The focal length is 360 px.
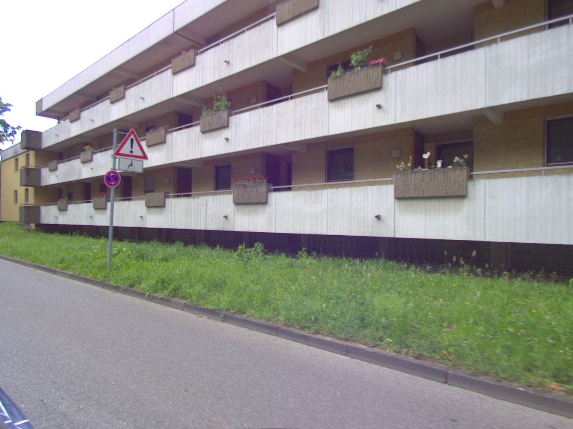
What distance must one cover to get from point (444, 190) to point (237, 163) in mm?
8690

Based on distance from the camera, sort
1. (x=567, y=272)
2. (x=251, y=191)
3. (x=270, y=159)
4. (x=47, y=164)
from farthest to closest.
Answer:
(x=47, y=164), (x=270, y=159), (x=251, y=191), (x=567, y=272)

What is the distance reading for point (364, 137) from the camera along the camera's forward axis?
35.7ft

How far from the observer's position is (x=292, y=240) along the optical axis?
12.8 metres

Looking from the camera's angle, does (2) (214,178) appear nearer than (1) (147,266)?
No

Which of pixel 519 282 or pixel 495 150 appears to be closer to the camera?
pixel 519 282

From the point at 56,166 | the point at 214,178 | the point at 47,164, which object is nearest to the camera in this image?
the point at 214,178

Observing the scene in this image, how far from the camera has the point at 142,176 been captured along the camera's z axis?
1936 centimetres

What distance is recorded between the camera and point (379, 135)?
10567 mm

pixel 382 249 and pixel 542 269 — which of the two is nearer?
pixel 542 269

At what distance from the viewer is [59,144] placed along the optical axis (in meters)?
25.5

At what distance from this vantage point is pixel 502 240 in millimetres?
7310

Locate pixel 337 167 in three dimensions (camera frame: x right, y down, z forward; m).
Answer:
(1.82, -1.64, 12.88)

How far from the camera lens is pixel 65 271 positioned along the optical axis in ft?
30.4

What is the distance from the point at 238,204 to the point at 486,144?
7.46 metres

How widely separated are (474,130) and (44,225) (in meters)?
30.1

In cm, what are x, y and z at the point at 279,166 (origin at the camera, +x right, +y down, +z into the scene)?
(-29, -191, 1461)

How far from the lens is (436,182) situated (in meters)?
8.02

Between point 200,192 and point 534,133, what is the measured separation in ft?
40.4

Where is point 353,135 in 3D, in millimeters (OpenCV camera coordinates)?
(2067, -2380, 11106)

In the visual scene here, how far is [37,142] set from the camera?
85.2ft

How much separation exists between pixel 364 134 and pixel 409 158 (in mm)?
1640

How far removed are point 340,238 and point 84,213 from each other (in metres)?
16.5
